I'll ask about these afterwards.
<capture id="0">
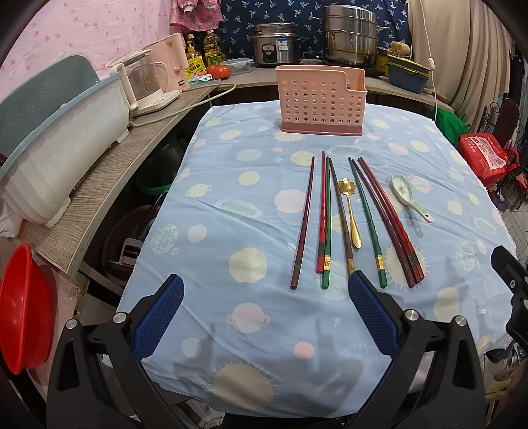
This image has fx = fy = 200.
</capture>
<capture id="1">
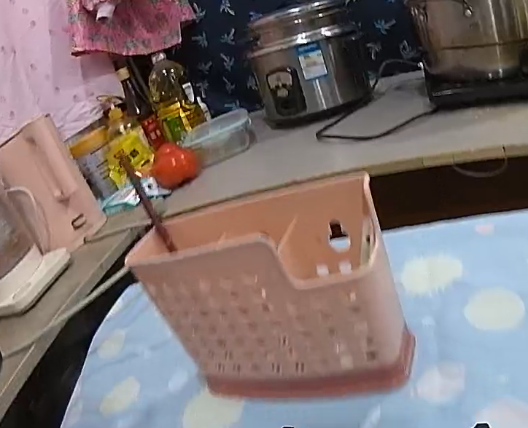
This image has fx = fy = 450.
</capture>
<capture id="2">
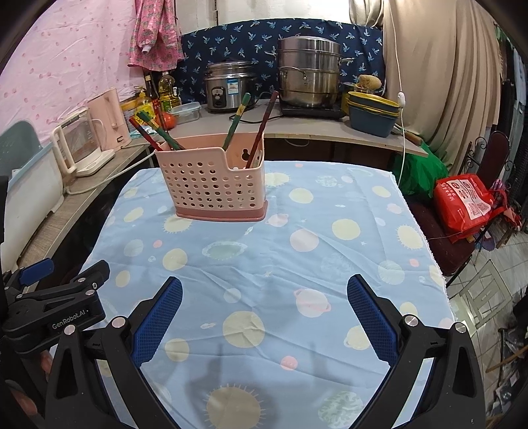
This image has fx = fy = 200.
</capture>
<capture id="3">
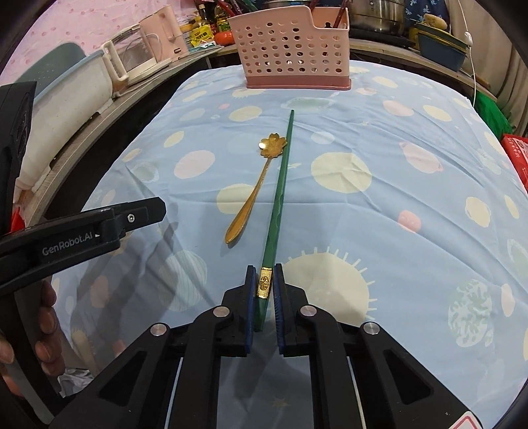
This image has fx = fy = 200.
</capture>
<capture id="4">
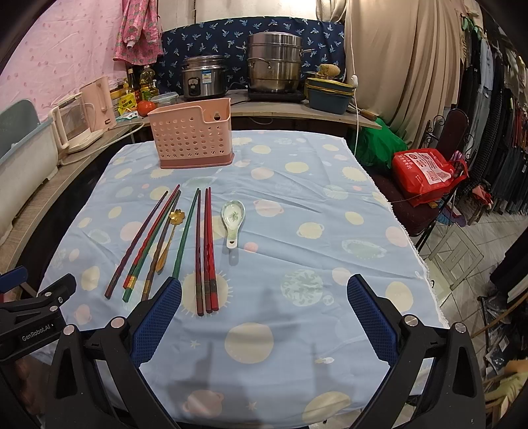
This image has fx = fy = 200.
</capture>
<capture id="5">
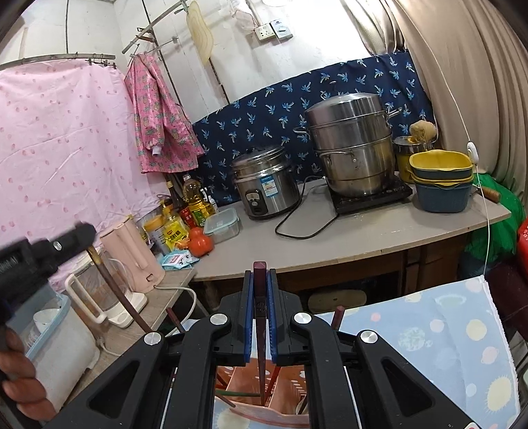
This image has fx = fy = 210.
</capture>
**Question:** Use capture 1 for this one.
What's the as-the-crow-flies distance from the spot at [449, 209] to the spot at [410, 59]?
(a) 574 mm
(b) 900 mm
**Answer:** (a)

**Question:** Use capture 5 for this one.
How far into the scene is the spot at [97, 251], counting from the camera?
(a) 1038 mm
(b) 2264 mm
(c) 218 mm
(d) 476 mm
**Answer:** (d)

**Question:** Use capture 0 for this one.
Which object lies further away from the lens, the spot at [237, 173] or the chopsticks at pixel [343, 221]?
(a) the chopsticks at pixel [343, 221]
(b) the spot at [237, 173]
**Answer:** (b)

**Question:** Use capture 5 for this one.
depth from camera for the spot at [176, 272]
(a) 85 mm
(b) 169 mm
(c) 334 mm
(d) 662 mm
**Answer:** (d)

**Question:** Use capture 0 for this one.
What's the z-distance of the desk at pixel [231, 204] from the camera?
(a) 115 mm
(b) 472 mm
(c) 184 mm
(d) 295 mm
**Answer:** (d)

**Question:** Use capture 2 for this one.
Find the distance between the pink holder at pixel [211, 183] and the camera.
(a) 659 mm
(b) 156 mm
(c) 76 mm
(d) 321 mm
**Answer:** (d)

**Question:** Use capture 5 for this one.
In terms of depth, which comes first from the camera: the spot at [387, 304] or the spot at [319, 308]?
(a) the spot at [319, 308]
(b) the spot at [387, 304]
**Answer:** (b)

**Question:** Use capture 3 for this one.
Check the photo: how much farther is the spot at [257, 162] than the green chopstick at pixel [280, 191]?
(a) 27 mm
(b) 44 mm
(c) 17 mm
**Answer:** (a)

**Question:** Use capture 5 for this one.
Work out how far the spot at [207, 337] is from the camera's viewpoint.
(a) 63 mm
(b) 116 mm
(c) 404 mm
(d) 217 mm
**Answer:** (a)

